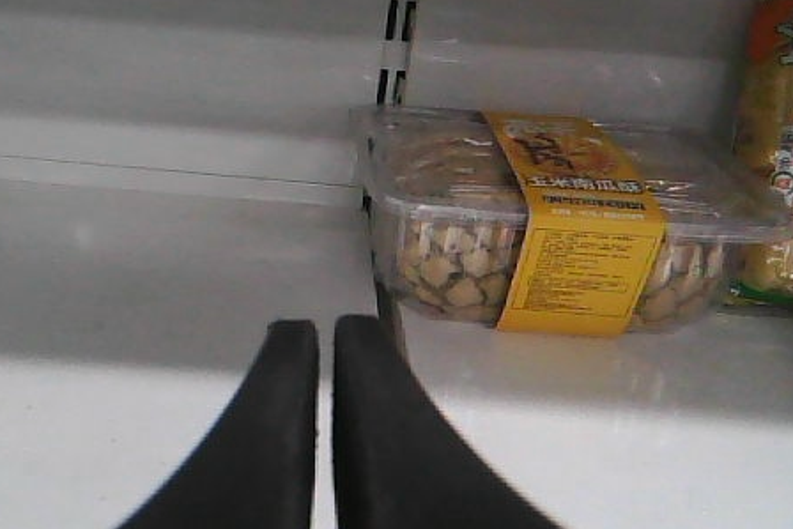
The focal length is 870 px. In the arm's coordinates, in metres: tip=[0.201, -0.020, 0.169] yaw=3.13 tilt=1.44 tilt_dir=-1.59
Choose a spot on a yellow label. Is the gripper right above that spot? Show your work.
Yellow label: pixel (569, 220)
Spot straight below the gripper: below the picture
Error right in the picture ≈ 0.146 m
Error up in the picture ≈ 0.302 m
Picture right, in the arm's axes = (cos(yaw), sin(yaw)) = (cos(3.13), sin(3.13)) = (-1.000, 0.012)
Picture up, in the arm's axes = (-sin(yaw), cos(yaw)) = (-0.012, -1.000)
Move = error right × picture right + error up × picture up = 0.146 × (-1.000, 0.012) + 0.302 × (-0.012, -1.000) = (-0.150, -0.300) m
New position = tip + move = (0.201, -0.020) + (-0.150, -0.300) = (0.051, -0.320) m
Length of the move = √((-0.150)² + (-0.300)²) = 0.335 m
Lined up (within 0.02 m)? 0.335 ≥ 0.02, so no
